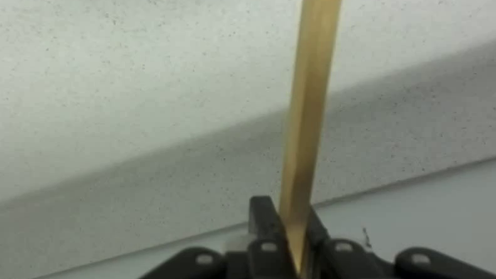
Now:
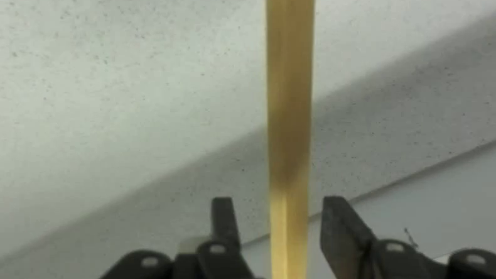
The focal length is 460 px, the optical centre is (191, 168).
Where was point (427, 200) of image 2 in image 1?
[396, 211]
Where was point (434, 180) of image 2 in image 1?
[405, 193]
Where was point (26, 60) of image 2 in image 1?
[37, 4]
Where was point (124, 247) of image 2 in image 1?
[96, 219]
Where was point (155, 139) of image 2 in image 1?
[146, 112]
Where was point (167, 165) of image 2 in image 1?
[152, 142]
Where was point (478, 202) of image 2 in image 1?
[442, 220]
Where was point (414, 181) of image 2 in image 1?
[386, 192]
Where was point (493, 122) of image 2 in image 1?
[467, 147]
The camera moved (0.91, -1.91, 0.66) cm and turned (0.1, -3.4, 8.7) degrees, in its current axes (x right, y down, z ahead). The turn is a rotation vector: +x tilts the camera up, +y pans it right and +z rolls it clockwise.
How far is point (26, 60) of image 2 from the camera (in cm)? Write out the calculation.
Same point in image 1: (37, 4)
Lens distortion: small
Corrected for the turn = (37, 4) rotated by (-0.1, 3.4, -8.7) degrees = (44, 31)
Shift in y = 31 - 60 = -29 px
Pixels from centre = 31 - 168 = -137 px
Depth = (focal length * move down - pixels from centre * move ahead) / shift = (460 * (-1.91) - (-137) * 0.66) / (-29) = (-878.6 - (-90.42)) / (-29) = -788.18 / (-29) = 27.2 cm
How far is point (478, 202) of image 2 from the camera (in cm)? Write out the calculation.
Same point in image 1: (442, 220)
Lens distortion: small
Corrected for the turn = (442, 220) rotated by (-0.1, 3.4, -8.7) degrees = (484, 181)
Shift in y = 181 - 202 = -21 px
Pixels from centre = 181 - 168 = 13 px
Depth = (focal length * move down - pixels from centre * move ahead) / shift = (460 * (-1.91) - 13 * 0.66) / (-21) = (-878.6 - 8.58) / (-21) = -887.18 / (-21) = 42.2 cm
